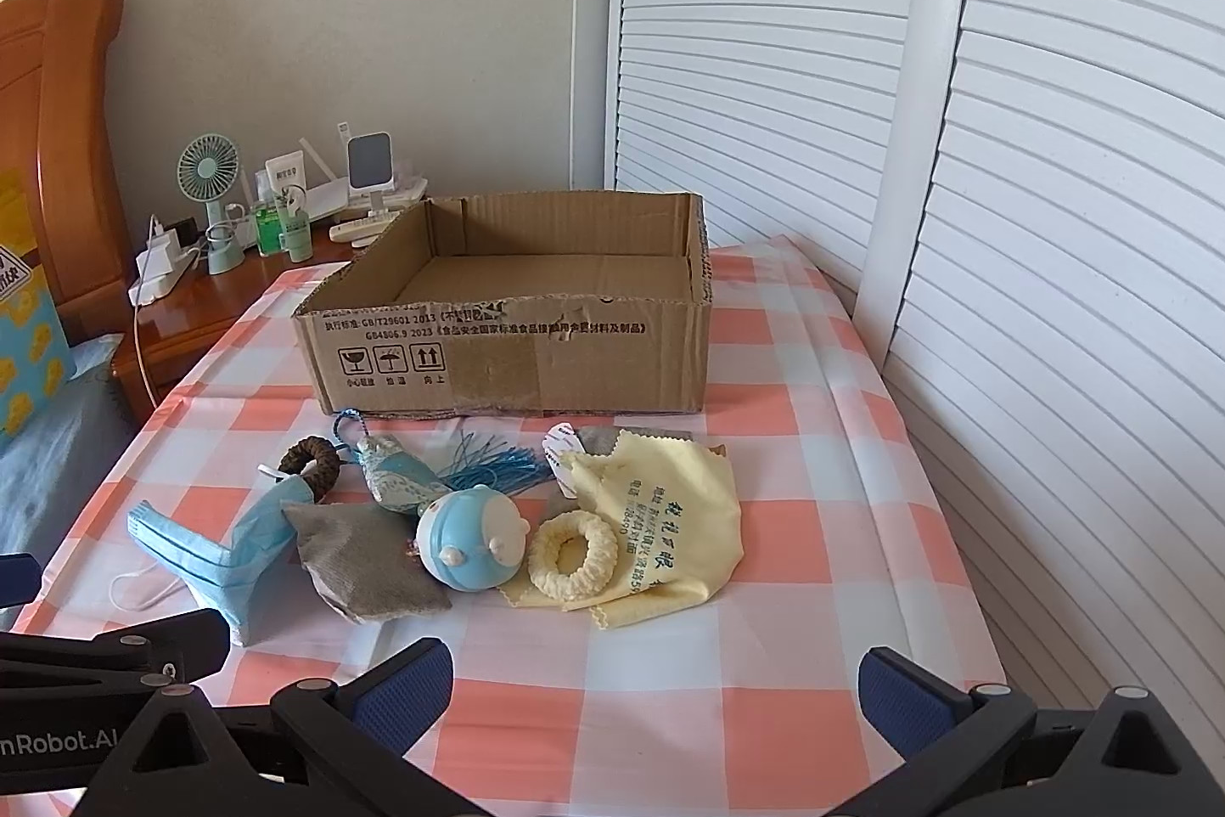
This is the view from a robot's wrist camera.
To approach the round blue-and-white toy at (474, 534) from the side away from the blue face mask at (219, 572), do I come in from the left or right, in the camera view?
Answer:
Right
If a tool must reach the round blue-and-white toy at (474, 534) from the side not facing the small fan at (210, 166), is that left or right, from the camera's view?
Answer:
Right
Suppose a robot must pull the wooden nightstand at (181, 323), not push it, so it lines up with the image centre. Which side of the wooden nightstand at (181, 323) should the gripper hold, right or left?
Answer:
Right
